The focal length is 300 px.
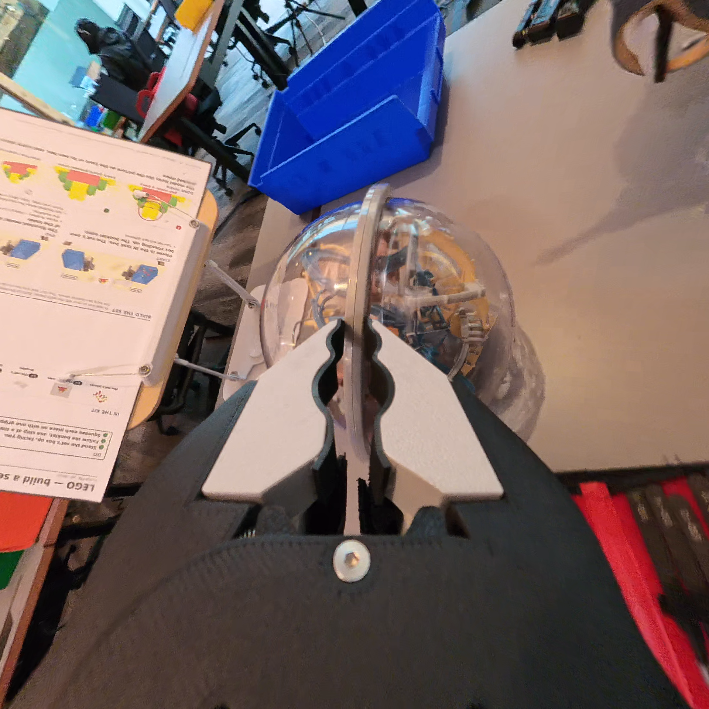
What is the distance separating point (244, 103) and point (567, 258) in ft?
13.885

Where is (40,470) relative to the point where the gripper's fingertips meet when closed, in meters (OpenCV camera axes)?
(-0.329, 0.137, 0.160)

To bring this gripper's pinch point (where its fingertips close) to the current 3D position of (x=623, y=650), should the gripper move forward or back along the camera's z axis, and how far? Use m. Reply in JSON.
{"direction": "back", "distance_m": 0.109}

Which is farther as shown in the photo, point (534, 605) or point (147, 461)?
point (147, 461)

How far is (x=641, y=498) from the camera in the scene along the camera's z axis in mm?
202

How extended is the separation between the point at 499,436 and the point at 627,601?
23.0 centimetres

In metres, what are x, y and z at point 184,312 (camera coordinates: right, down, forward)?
(-0.211, -0.053, 0.370)

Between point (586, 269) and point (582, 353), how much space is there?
79mm

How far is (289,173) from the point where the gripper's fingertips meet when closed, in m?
0.416

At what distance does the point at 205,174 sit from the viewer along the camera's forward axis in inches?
15.98

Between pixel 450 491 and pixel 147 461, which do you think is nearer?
pixel 450 491

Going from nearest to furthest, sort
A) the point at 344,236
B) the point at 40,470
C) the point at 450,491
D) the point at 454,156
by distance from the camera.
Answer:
the point at 450,491
the point at 344,236
the point at 40,470
the point at 454,156

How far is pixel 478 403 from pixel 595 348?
22.9 cm

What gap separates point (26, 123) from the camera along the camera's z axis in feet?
1.238

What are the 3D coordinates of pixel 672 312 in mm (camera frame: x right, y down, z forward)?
(241, -32, 225)

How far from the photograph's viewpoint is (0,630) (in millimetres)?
1148

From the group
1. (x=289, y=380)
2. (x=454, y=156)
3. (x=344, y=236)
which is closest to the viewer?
(x=289, y=380)

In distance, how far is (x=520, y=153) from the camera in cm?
33.5

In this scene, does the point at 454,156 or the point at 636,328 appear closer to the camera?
the point at 636,328

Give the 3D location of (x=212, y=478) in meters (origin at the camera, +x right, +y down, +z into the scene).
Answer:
(-0.032, 0.027, 0.066)

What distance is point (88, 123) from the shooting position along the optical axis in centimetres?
426.1

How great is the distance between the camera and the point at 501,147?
35.1 cm

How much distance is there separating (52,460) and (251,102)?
403.0 cm

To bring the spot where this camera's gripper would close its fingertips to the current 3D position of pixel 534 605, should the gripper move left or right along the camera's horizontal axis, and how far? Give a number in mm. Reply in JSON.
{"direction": "right", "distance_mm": 27}

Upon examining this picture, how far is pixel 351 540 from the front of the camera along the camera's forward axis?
52 millimetres

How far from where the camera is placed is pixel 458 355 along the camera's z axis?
6.13 inches
